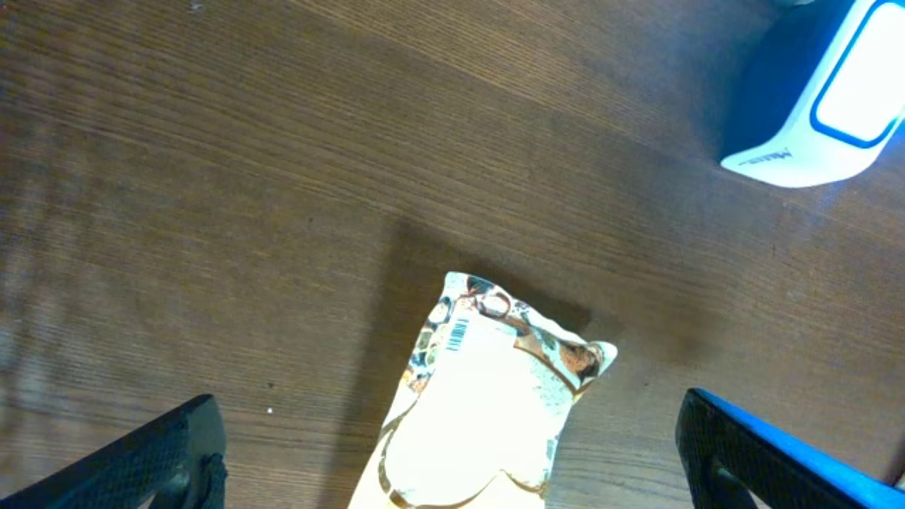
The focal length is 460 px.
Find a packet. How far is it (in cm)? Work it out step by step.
Location: (501, 369)
Endpoints: (399, 385), (553, 458)
Size in pixels = √((553 - 399)² + (458 - 385)²) = 170 px
Real size ≈ 11.5 cm
Distance = focal length × real size / size in pixels = 460 × 11.5 / 170 = 31.1 cm
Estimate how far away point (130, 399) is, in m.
0.267
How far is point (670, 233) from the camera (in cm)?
36.2
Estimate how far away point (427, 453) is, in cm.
30.0
